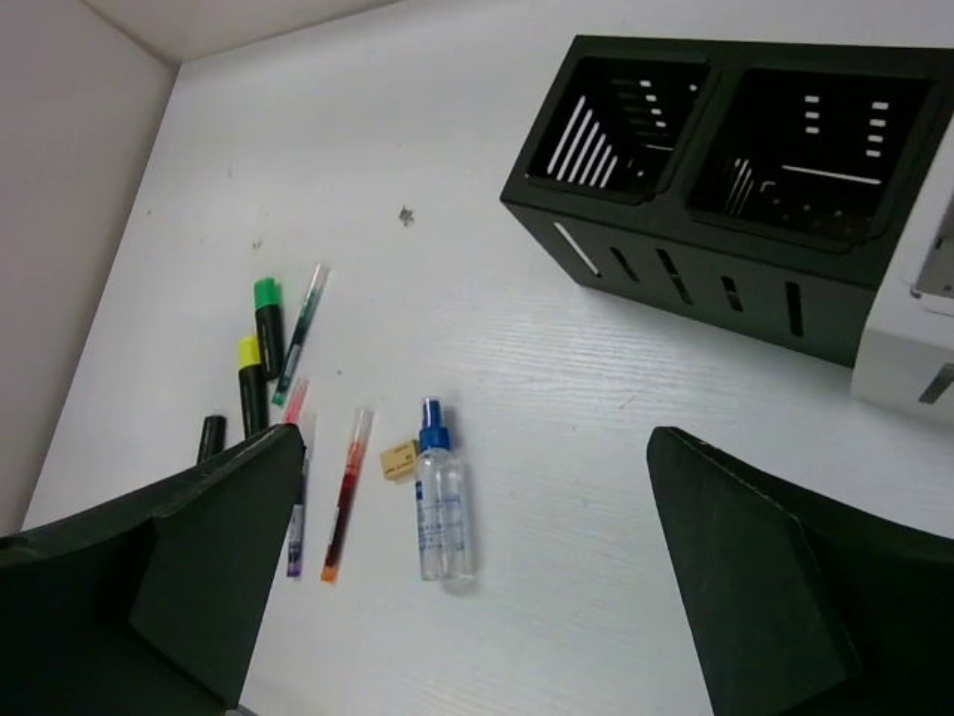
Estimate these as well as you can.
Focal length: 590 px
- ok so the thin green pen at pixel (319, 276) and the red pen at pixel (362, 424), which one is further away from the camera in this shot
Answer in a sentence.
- As for the thin green pen at pixel (319, 276) and the red pen at pixel (362, 424), the farther away is the thin green pen.
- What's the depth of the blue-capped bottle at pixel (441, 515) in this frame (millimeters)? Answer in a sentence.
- From where the picture was taken, the blue-capped bottle at pixel (441, 515) is about 418 mm away.
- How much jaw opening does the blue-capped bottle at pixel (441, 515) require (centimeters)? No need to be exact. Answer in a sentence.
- From the image, the width of the blue-capped bottle at pixel (441, 515) is estimated at 4 cm.
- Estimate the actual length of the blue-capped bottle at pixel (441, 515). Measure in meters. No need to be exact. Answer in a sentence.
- Judging from the image, the blue-capped bottle at pixel (441, 515) is about 0.13 m long.
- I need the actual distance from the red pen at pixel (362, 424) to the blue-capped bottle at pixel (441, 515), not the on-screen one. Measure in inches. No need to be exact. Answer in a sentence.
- The 3D distance between the red pen at pixel (362, 424) and the blue-capped bottle at pixel (441, 515) comes to 5 in.
